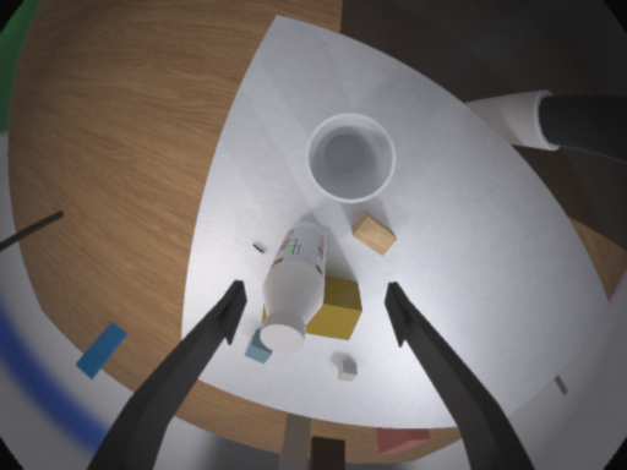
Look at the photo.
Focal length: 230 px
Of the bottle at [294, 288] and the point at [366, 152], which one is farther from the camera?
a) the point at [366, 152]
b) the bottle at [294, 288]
a)
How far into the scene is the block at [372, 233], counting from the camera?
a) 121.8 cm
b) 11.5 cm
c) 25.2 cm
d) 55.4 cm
c)
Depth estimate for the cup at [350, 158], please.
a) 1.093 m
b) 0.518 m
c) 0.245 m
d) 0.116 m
c)
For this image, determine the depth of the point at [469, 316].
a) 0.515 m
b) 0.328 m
b)
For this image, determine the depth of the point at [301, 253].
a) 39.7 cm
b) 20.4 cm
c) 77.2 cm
b)
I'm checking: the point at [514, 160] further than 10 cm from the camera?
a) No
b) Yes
b)
